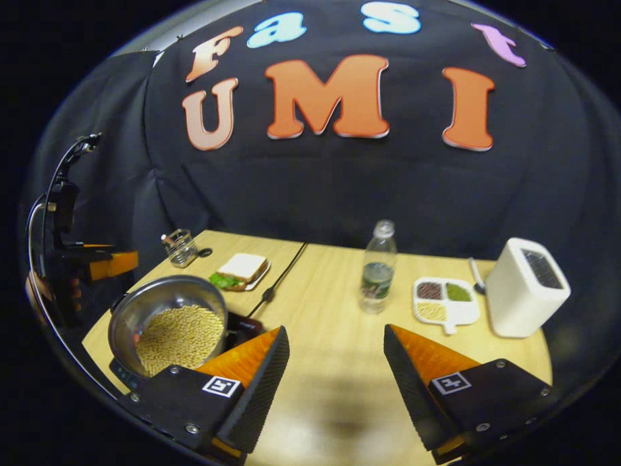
which nearer the point at (x=229, y=127) or the point at (x=392, y=394) ... the point at (x=392, y=394)
line length the point at (x=227, y=178) to the point at (x=471, y=321) ... 81.0 cm
farther-by the point at (x=227, y=178) vs the point at (x=447, y=126) ... 30.2 cm
